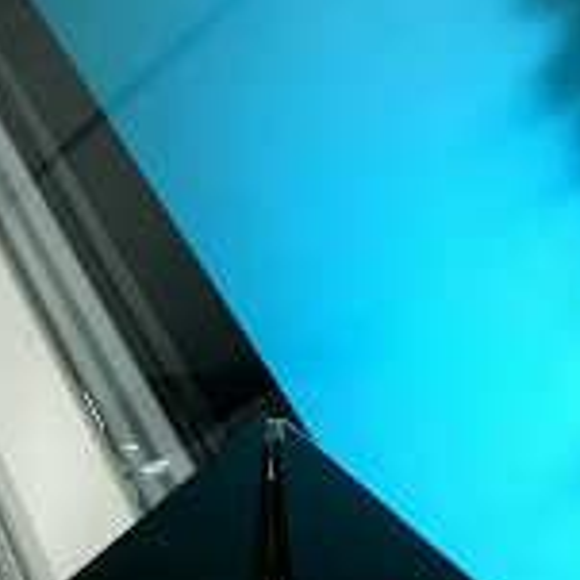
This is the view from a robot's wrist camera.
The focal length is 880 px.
Query: Is point (543, 562) out past 60cm from the camera? Write 1 for yes and 0 for no.
Result: 0
Query: I need to know: is point (197, 305) nearer the camera than point (489, 432) is? Write 1 for yes and 0 for no.
Result: 0
Query: Estimate the true distance between point (140, 378) and point (197, 305). Measure in centimeters.
Result: 5.8cm.
Query: Give me the direct distance from point (489, 432) to point (117, 255). Measure in centimeters.
Result: 27.2cm.
Query: Distance of point (117, 255) from the lens? Measure in centimeters.
Result: 58.2cm.
Query: Quick one: depth of point (140, 378)? Measure in centimeters.
Result: 54.6cm.
